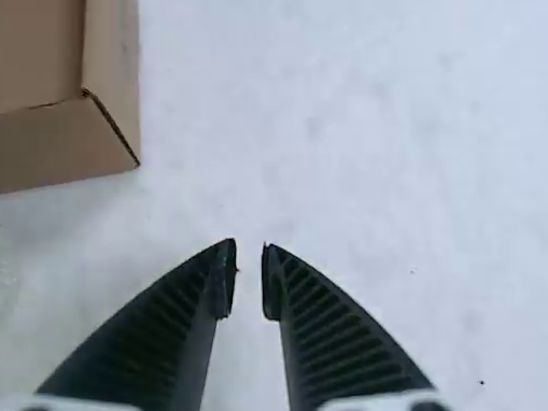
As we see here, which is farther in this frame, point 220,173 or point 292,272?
point 220,173

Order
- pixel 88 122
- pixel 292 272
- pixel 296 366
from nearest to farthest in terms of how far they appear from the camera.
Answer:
pixel 296 366, pixel 292 272, pixel 88 122

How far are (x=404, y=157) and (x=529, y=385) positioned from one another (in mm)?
96

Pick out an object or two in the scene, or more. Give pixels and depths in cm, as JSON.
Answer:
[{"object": "table", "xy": [402, 107], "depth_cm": 22.1}]

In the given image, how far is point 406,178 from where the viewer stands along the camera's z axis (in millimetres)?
208

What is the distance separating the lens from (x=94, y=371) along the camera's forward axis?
0.287 feet

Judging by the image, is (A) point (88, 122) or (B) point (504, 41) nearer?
(A) point (88, 122)

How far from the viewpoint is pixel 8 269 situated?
0.205 meters

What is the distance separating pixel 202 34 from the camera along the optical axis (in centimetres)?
24.6

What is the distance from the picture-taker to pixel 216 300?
0.124 metres

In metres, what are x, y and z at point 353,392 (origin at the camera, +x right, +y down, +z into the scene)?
(0.014, 0.033, 0.087)

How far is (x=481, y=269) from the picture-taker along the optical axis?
192 mm

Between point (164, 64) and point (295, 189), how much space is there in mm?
96

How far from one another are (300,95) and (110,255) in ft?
0.366

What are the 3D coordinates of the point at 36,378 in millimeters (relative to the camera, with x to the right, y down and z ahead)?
(-91, 66, 186)

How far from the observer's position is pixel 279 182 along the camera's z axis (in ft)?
0.690

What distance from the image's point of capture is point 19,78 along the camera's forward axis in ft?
0.779

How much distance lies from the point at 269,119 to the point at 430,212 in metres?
0.080
